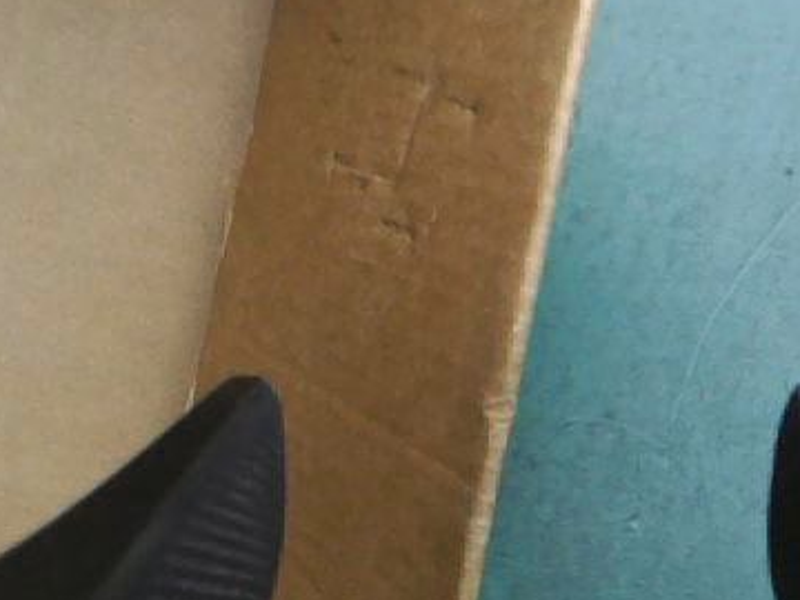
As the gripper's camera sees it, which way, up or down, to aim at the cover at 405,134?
Needs to go up.
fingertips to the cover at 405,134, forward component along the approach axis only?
Around 2.8 in forward.
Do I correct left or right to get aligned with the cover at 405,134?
Left, no doubt.
